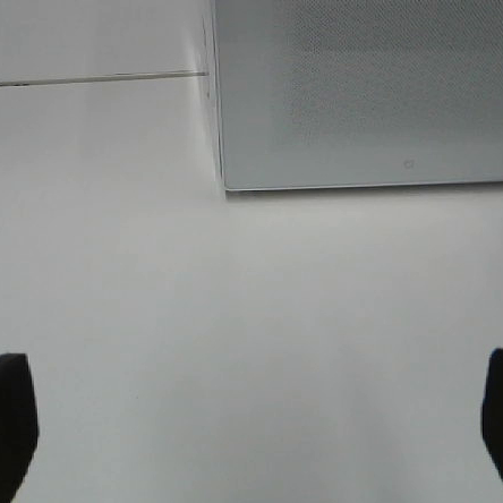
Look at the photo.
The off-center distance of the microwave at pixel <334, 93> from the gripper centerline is 6.3 cm to the right.
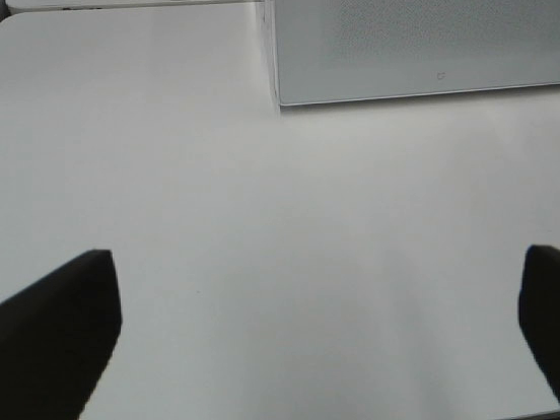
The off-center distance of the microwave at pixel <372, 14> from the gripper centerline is 4.8 cm to the right.
